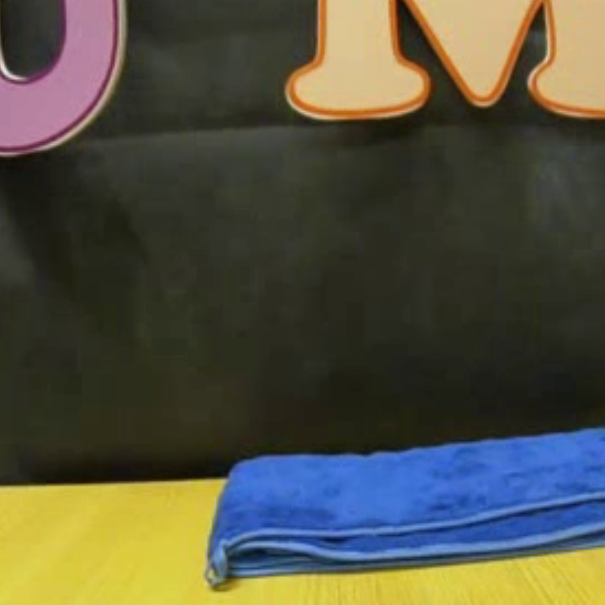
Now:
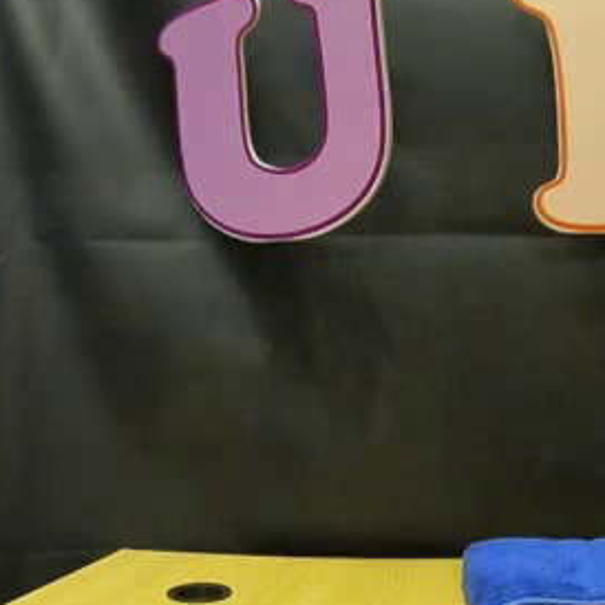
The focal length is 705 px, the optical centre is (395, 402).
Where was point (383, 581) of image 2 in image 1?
[147, 509]
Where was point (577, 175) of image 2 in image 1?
[337, 57]
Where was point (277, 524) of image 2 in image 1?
[58, 451]
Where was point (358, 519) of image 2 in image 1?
[128, 444]
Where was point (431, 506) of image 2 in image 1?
[210, 422]
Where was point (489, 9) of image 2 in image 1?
out of view
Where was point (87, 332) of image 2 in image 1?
out of view
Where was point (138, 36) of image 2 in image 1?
out of view
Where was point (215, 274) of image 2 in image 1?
out of view
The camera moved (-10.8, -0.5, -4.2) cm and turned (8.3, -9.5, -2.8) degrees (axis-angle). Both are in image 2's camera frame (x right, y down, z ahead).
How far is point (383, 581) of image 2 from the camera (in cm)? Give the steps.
Match in image 1: (147, 509)
Lens distortion: too large to triangulate
Estimated depth ≈ 59.4 cm
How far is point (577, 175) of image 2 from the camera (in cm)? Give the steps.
Match in image 1: (337, 57)
Lens distortion: too large to triangulate
Estimated depth ≈ 60.3 cm
